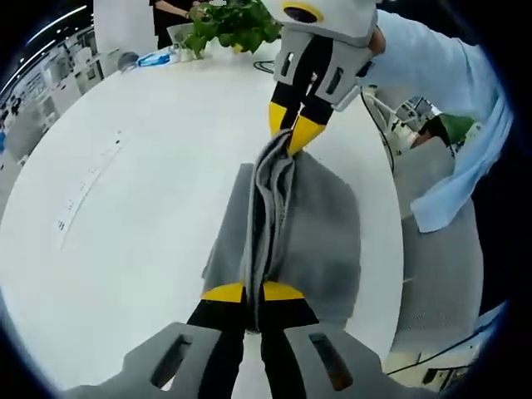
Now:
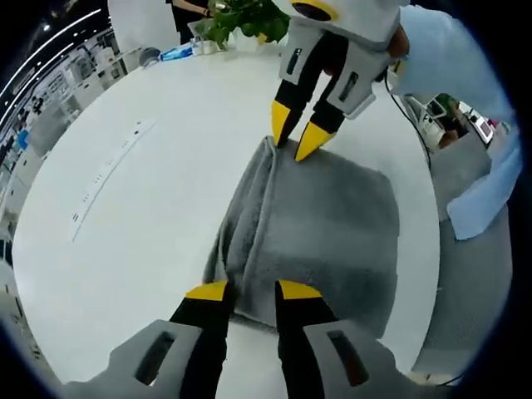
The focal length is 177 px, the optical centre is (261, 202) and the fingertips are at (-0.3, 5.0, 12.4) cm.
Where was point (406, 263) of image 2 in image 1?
[371, 258]
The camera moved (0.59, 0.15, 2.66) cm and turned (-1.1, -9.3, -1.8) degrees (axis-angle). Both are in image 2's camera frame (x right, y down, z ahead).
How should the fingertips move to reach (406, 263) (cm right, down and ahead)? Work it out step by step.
Same point in image 1: (371, 258)
Lens distortion: too large to triangulate
Depth ≈ 16.2 cm
Right of the camera ≈ 19.0 cm
Down from the camera ≈ 8.0 cm
Offset = (right, down, depth) - fingertips = (19.0, 8.0, 16.2) - (-0.3, 5.0, 12.4) = (19.3, 3.0, 3.8) cm
Between the fingers? no
